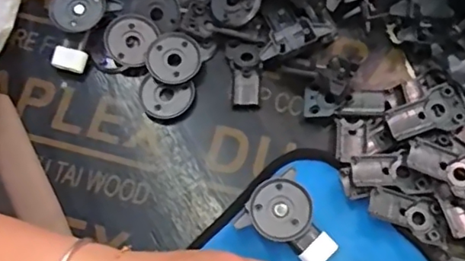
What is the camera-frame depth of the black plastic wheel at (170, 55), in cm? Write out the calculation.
Edge pixels: (146, 59), (202, 59)
Real size across the view ≈ 4.5 cm
Size in pixels = 202 − 146 = 56 px
Focal length ≈ 550 px
Depth = focal length × real size ÷ size in pixels = 550 × 4.5 ÷ 56 = 44.2 cm
